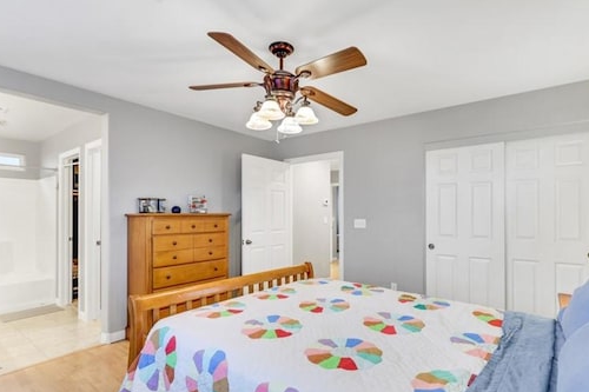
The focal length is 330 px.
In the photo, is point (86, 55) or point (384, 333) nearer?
point (384, 333)

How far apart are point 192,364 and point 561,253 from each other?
3.28 meters

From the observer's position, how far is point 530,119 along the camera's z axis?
10.3 feet

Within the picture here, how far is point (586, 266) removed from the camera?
2.82 m

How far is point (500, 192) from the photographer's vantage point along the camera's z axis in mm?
3295

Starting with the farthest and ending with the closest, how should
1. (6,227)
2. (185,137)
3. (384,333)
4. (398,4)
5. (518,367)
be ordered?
(6,227) → (185,137) → (398,4) → (384,333) → (518,367)

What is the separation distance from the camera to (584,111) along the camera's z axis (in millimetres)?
2876

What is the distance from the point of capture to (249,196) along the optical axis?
4383mm

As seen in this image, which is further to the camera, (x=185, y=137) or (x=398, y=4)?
(x=185, y=137)

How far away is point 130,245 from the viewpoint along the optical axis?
11.4ft

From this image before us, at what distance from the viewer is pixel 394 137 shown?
4.04 meters

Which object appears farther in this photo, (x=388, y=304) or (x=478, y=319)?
(x=388, y=304)

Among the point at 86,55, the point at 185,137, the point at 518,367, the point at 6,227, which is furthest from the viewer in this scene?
the point at 6,227

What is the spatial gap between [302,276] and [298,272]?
0.08 meters

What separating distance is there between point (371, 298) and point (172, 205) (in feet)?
8.65

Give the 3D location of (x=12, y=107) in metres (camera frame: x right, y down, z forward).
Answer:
(-3.17, -0.98, 3.95)

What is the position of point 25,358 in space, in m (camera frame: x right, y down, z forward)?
(-2.38, 1.45, 2.99)

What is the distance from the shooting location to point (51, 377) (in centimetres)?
264

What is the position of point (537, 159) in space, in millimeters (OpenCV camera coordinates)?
(2349, -347, 3126)

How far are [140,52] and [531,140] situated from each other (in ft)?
11.6

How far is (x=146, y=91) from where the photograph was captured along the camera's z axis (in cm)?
330

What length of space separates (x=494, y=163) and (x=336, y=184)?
5191 millimetres

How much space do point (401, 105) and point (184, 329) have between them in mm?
3073
